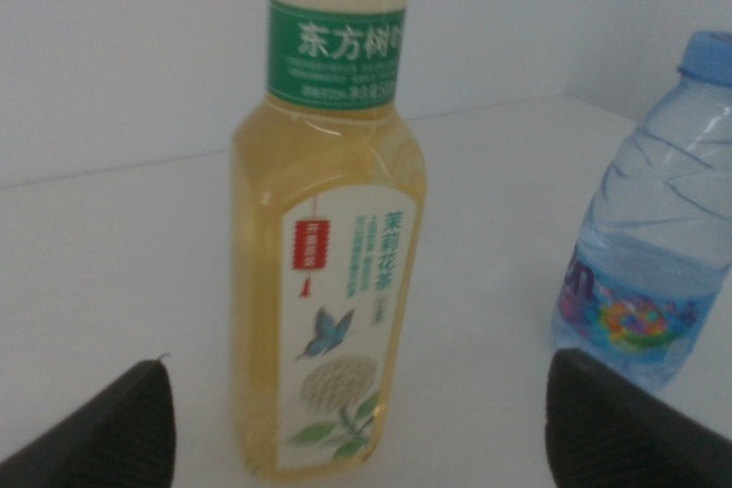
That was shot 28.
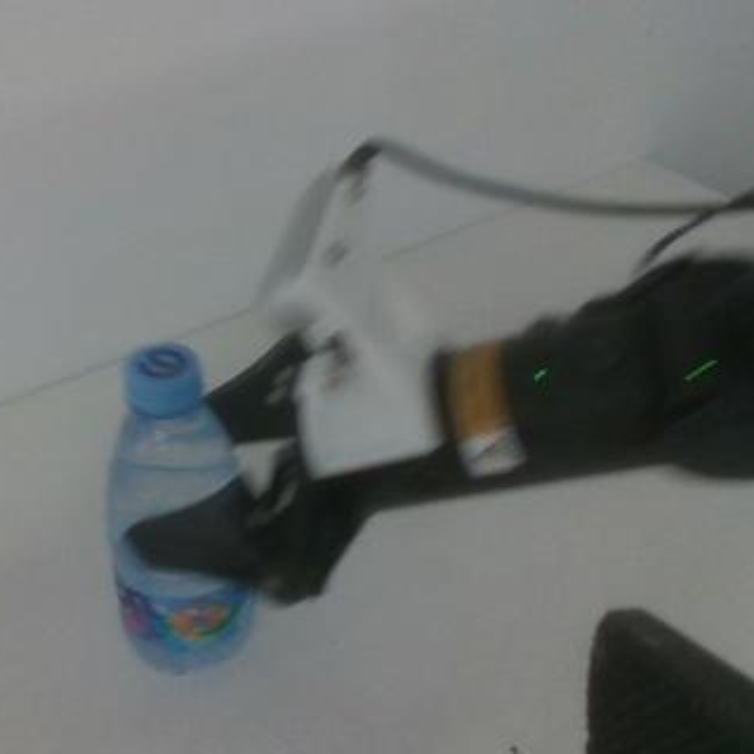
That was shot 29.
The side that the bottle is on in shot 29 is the left.
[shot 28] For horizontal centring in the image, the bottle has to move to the left.
